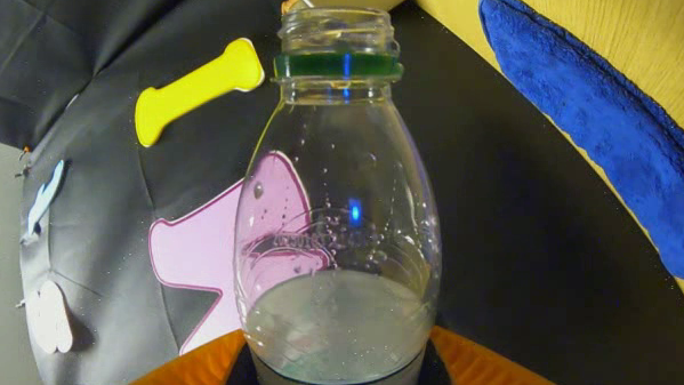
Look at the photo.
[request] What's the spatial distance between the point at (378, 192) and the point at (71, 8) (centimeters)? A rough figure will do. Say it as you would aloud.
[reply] ninety centimetres
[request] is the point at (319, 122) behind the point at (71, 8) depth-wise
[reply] no
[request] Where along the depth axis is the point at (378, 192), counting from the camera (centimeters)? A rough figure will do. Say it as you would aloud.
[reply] nine centimetres
